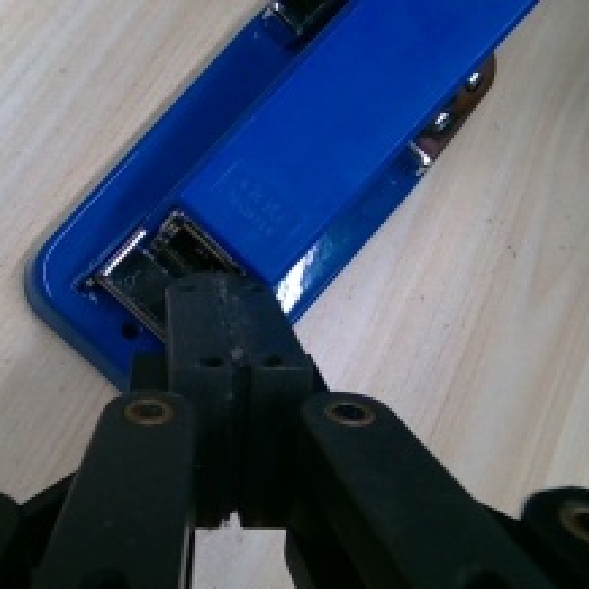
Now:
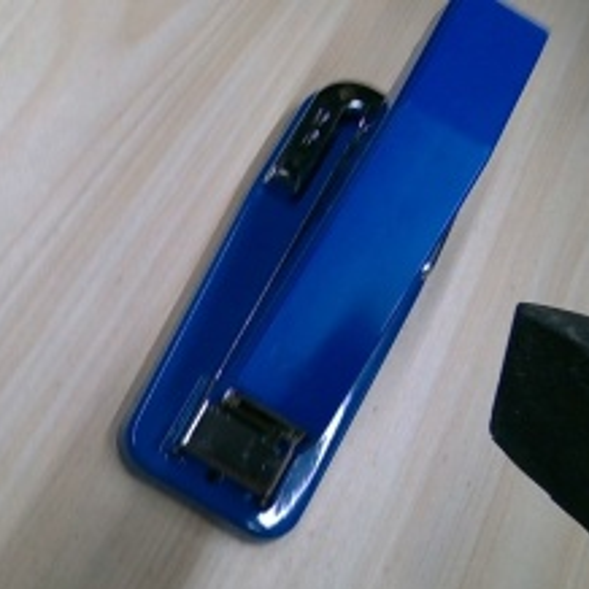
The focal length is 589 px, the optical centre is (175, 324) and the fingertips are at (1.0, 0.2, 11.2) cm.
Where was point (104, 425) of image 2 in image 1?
[17, 256]
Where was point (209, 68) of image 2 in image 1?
out of view
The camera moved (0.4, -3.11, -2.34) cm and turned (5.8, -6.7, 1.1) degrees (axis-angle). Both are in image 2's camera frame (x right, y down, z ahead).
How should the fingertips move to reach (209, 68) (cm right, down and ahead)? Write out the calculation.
Match in image 1: out of view, so can't triangulate
Depth ≈ 18.7 cm
Right of the camera = (x - centre x) · depth / focal length = (209 - 175) · 18.7 / 589 = 1.1 cm
Down from the camera = (y - centre y) · depth / focal length = (68 - 324) · 18.7 / 589 = -8.1 cm
Offset = (right, down, depth) - fingertips = (1.1, -8.1, 18.7) - (1.0, 0.2, 11.2) = (0.1, -8.3, 7.5) cm
Would the fingertips close on that exact spot? no
